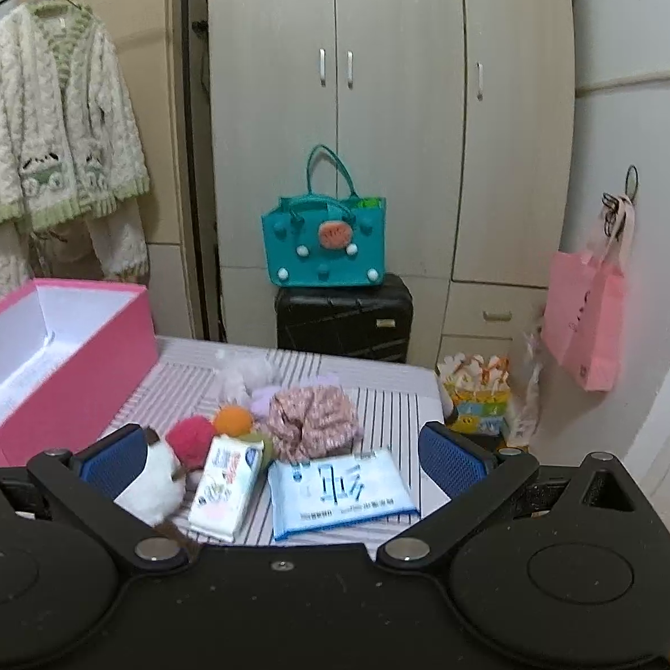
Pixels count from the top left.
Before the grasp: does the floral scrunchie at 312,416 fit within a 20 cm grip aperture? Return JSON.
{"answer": true}
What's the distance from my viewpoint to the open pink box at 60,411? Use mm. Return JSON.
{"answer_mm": 359}
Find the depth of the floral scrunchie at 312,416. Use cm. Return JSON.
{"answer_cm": 39}
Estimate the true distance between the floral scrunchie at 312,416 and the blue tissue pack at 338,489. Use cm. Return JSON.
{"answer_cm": 7}
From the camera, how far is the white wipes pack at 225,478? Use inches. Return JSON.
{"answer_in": 13}
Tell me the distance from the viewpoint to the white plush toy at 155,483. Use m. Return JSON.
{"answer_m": 0.32}
